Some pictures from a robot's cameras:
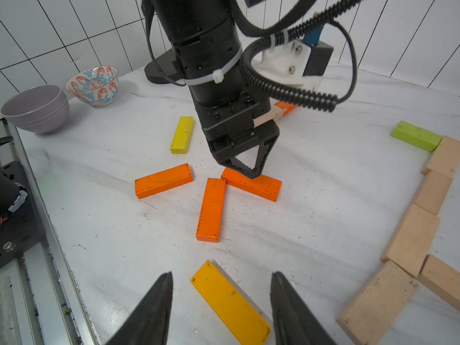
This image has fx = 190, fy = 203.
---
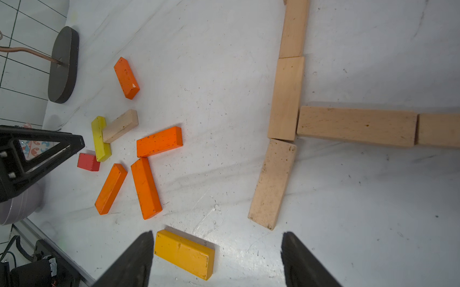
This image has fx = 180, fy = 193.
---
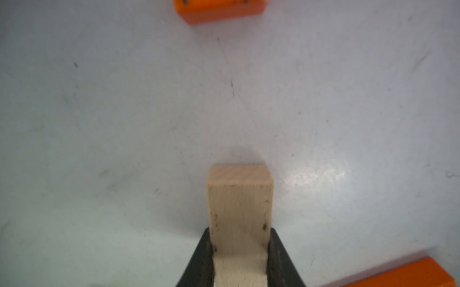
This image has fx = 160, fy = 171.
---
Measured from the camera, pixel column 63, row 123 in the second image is 45.9 cm away.
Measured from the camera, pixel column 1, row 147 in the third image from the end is 39.1 cm away.
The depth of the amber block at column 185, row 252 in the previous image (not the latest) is 23.5 cm.
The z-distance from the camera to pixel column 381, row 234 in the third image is 9.5 cm.
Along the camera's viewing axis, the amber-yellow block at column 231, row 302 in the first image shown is 20.1 cm out.
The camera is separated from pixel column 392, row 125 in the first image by 37.7 cm.
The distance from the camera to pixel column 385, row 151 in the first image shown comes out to 33.8 cm.
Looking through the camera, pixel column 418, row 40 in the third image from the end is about 43.4 cm away.
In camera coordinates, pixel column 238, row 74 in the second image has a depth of 25.5 cm.
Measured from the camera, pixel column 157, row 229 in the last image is 9.2 cm away.
